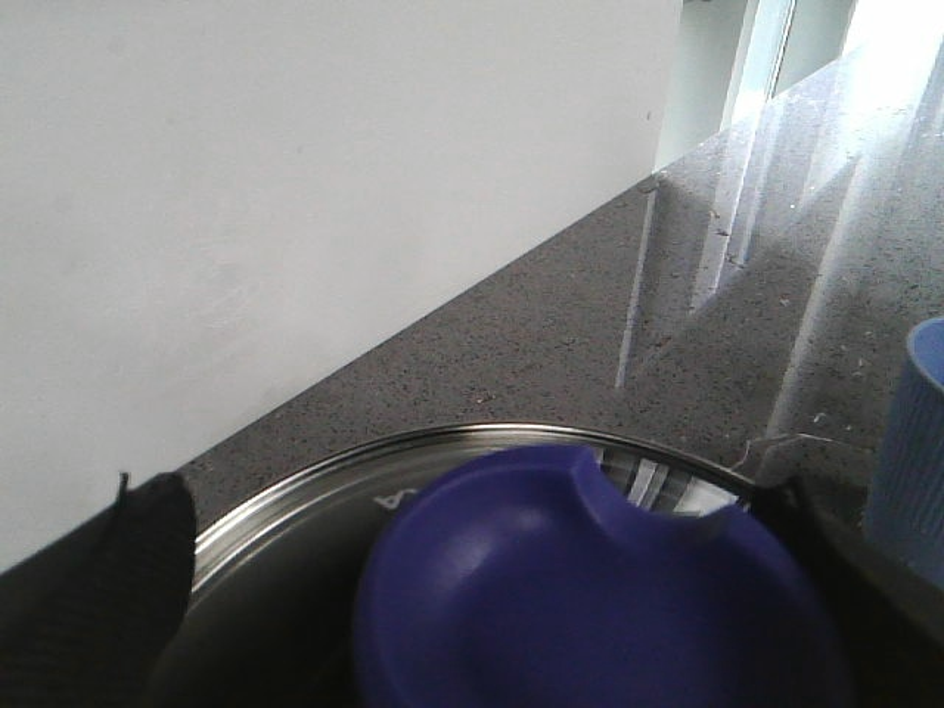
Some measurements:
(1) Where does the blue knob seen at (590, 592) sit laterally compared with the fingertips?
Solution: Probably 1.7cm to the right.
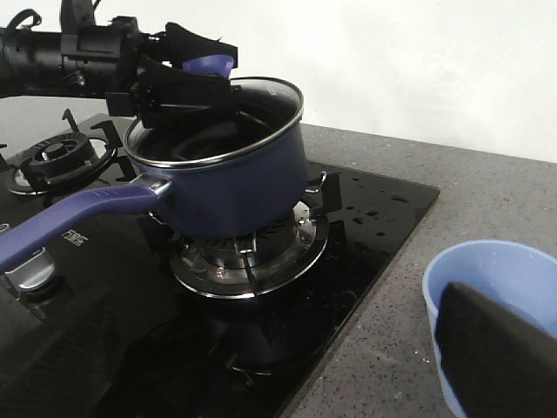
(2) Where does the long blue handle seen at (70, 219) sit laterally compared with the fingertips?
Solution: Probably 13.7cm to the left.
